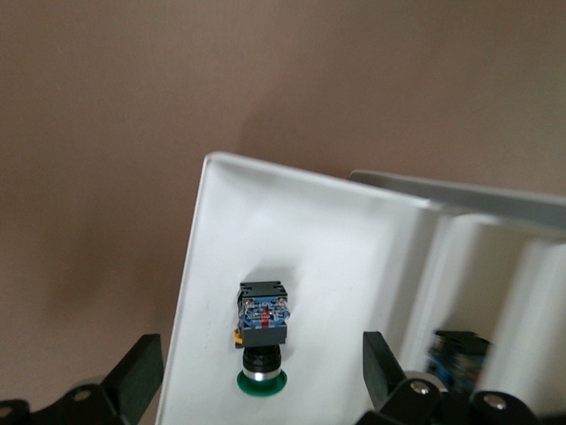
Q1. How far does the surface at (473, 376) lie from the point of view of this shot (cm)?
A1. 19.1 centimetres from the camera.

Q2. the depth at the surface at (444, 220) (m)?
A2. Around 0.219 metres.

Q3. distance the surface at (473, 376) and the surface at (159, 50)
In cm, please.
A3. Best guess: 32.3 centimetres.

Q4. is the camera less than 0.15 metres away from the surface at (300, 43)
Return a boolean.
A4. false

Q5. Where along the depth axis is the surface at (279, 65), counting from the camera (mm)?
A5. I'd say 304 millimetres.

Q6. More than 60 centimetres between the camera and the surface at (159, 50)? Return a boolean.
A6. false

